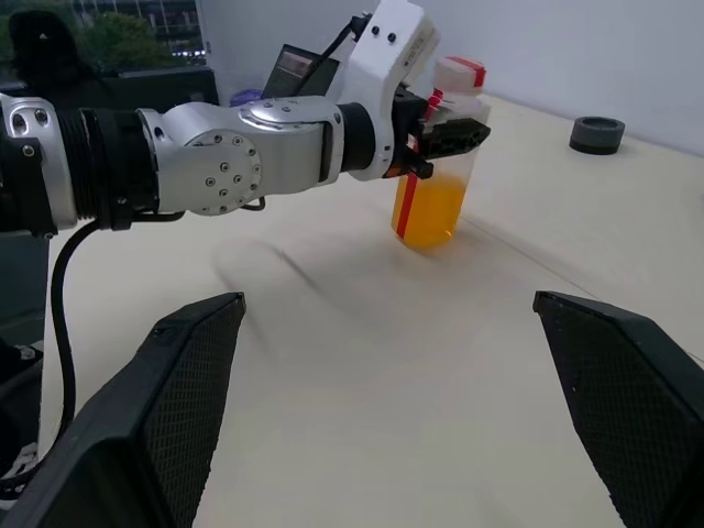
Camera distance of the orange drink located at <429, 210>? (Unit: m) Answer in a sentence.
The orange drink located at <429, 210> lies at roughly 0.386 m from the camera.
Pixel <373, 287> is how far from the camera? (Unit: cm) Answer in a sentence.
The distance between the lens and pixel <373, 287> is 36.4 cm.
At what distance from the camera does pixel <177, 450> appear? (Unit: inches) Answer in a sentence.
From where the picture was taken, pixel <177, 450> is about 2.6 in away.
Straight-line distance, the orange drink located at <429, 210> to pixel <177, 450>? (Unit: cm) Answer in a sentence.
In the real scene, the orange drink located at <429, 210> and pixel <177, 450> are separated by 34.5 cm, point to point.
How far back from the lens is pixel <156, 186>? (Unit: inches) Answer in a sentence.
The estimated depth of pixel <156, 186> from the camera is 9.6 in.
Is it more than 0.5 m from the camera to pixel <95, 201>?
No.
